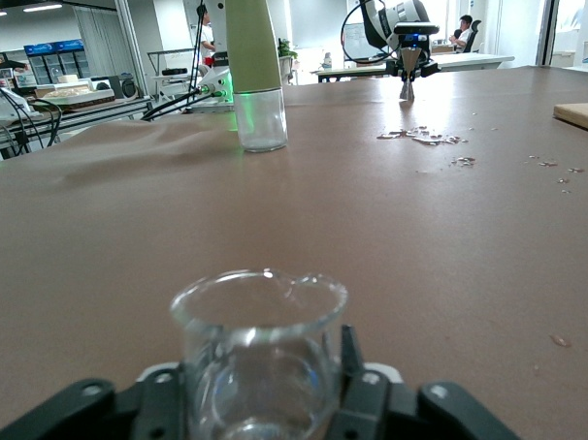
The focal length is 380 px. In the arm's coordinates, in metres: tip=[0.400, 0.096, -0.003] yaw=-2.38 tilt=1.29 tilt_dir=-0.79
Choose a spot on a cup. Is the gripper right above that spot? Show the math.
Cup: at (262, 364)
Going straight down, the gripper lands at: (282, 358)
Error right in the picture ~ 0.000 m
Error up in the picture ~ -0.040 m
Picture right, in the arm's axes = (cos(yaw), sin(yaw)) = (cos(-2.38), sin(-2.38)) = (-0.724, -0.690)
Picture up, in the arm's axes = (-sin(yaw), cos(yaw)) = (0.690, -0.724)
Move = error right * picture right + error up * picture up = 0.000 * (-0.724, -0.690) + (-0.040) * (0.690, -0.724) = (-0.028, 0.029) m
New position = tip + move = (0.400, 0.096) + (-0.028, 0.029) = (0.372, 0.125) m
Distance to move = sqrt((-0.028)**2 + 0.029**2) = 0.040 m
Lined up (within 0.02 m)? 0.040 >= 0.02, so no
